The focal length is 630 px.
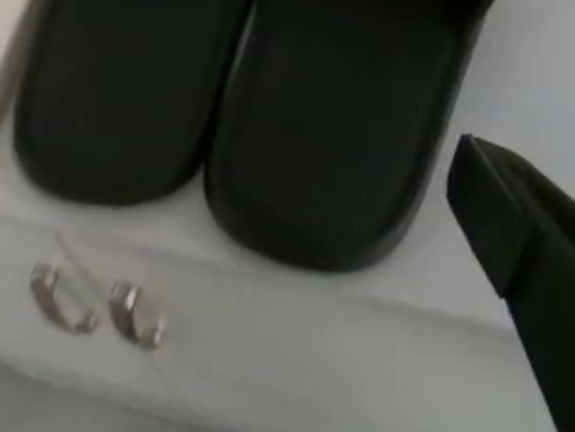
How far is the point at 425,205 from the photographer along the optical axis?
27.2 centimetres

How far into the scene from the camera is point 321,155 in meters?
0.251

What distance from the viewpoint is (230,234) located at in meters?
0.253

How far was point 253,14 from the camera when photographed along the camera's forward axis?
26.8 cm

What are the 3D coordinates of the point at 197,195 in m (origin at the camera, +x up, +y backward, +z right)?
(0.009, -0.266, -0.039)

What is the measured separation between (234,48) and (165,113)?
42 millimetres

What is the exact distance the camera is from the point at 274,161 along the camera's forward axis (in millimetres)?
250

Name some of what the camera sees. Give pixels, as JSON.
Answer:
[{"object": "black slippers", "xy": [142, 35]}]

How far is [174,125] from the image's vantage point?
0.817ft

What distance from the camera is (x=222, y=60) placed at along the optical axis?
257 mm

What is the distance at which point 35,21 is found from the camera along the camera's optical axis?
0.277m

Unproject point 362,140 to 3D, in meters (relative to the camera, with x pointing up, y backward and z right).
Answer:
(0.030, -0.252, 0.028)
